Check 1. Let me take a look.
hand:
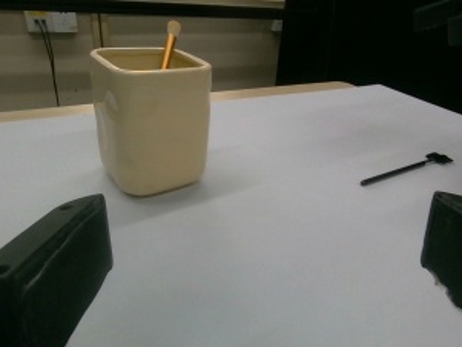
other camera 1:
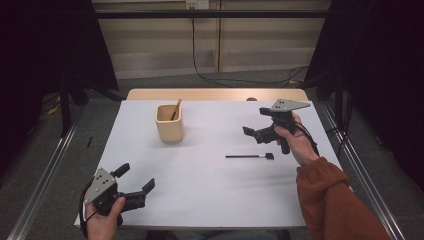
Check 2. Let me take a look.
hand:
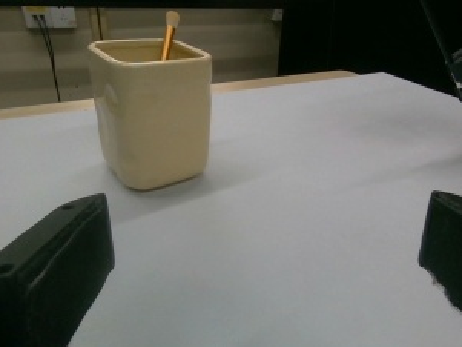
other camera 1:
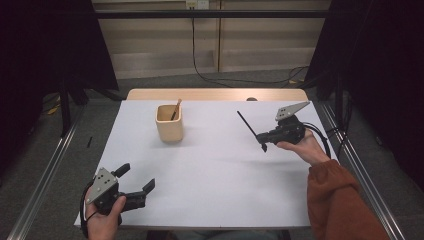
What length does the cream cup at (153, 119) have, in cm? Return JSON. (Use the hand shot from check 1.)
{"value_cm": 13.5}

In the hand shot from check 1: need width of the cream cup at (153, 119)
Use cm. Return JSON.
{"value_cm": 9.4}

